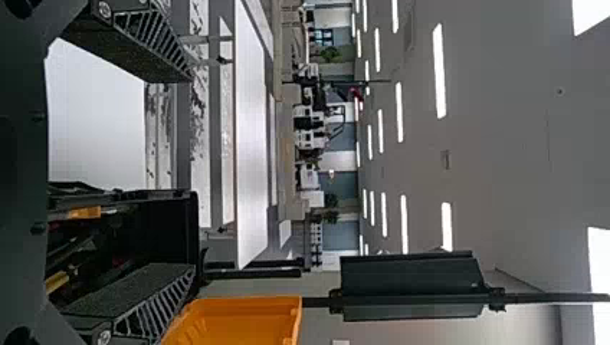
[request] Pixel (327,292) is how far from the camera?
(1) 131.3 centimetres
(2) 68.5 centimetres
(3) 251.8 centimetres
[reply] 3
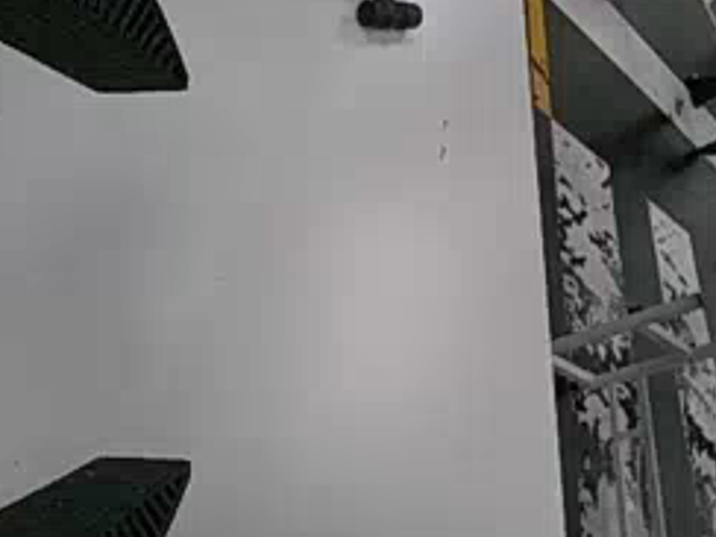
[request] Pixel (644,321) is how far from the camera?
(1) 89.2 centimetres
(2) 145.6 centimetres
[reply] 2
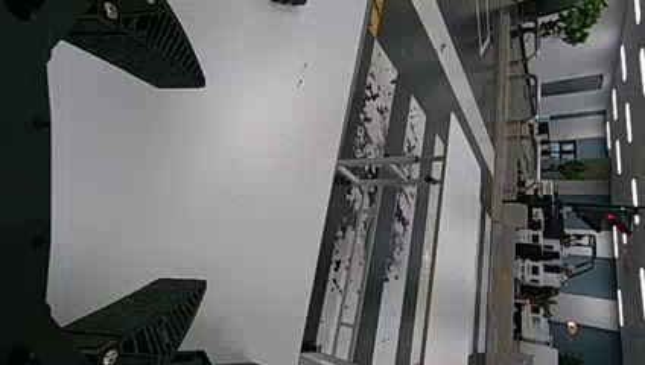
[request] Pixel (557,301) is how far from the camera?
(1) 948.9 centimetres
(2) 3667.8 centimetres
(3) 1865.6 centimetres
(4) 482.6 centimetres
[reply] 1
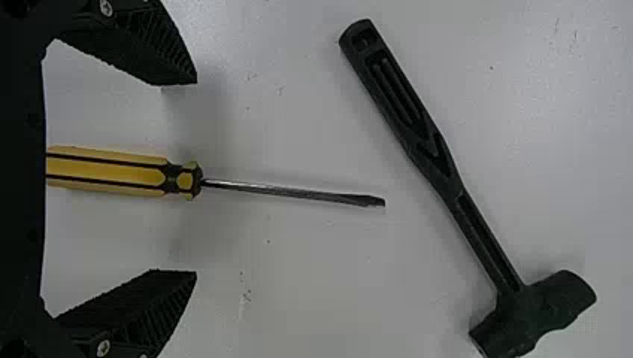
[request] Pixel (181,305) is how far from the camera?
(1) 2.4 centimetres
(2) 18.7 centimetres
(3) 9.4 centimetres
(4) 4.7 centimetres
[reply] 2
